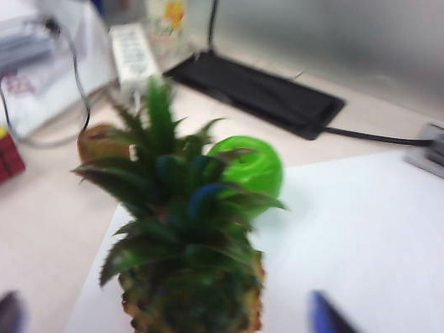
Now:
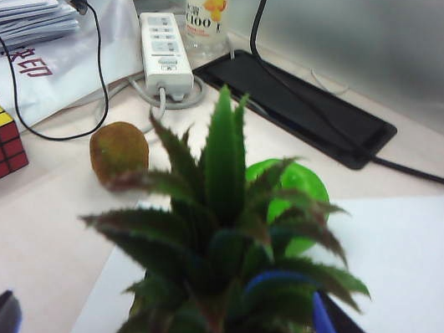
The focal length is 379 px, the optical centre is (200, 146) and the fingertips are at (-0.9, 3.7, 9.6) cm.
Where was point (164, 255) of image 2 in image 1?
[129, 188]
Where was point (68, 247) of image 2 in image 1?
[70, 230]
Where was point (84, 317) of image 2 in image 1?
[88, 284]
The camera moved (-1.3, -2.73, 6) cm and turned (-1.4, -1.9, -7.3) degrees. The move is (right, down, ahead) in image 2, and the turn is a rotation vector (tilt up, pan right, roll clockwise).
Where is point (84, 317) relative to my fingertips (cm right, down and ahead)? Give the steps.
Same point in image 1: (88, 284)
Lens distortion: small
Corrected for the turn = (88, 284) rotated by (1.4, 1.9, 7.3) degrees = (87, 258)
Disparity in y = 258 - 317 = -59 px
Pixels from centre = 258 - 146 = 112 px
Depth = (focal length × move down - pixels from centre × move ahead) / disparity = (379 × (-2.73) - 112 × 6) / (-59) = (-1034.67 - 672) / (-59) = -1706.67 / (-59) = 28.9 cm
Right of the camera ≈ -8.8 cm
Down from the camera ≈ 12.8 cm
From the fingertips = (right, down, depth) - fingertips = (-8.8, 12.8, 28.9) - (-0.9, 3.7, 9.6) = (-7.9, 9.1, 19.3) cm
Between the fingers? no
